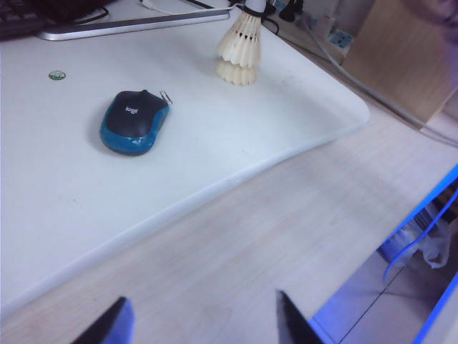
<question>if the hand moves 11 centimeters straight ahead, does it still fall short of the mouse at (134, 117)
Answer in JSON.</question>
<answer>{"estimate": true}</answer>
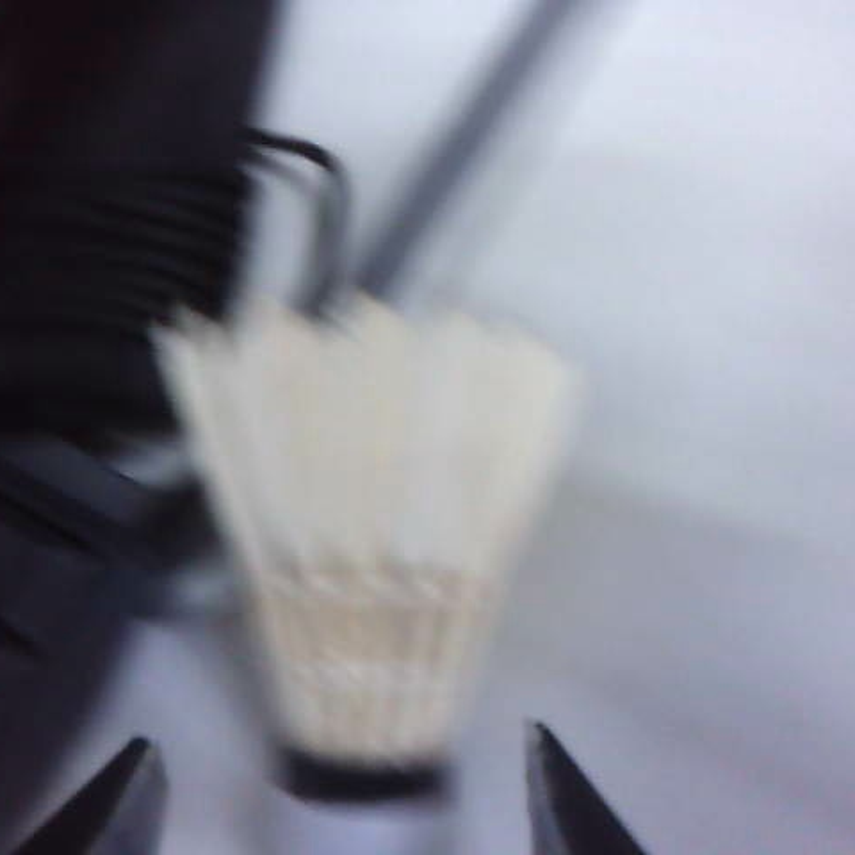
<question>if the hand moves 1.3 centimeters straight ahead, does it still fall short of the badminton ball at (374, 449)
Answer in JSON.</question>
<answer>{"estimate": true}</answer>
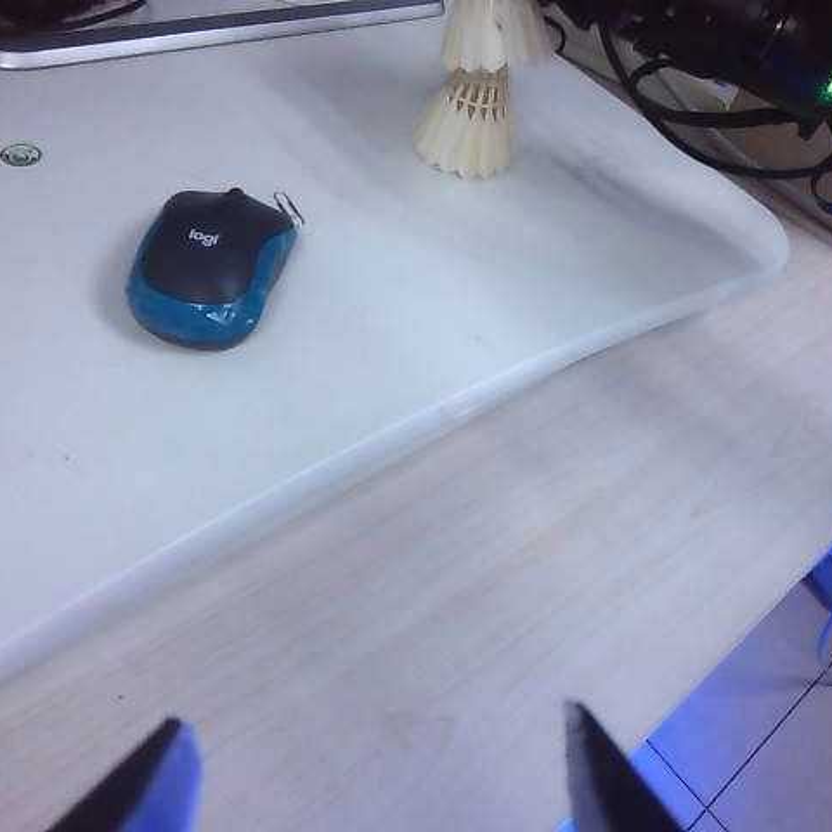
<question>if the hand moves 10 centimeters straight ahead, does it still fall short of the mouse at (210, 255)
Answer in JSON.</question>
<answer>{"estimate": true}</answer>
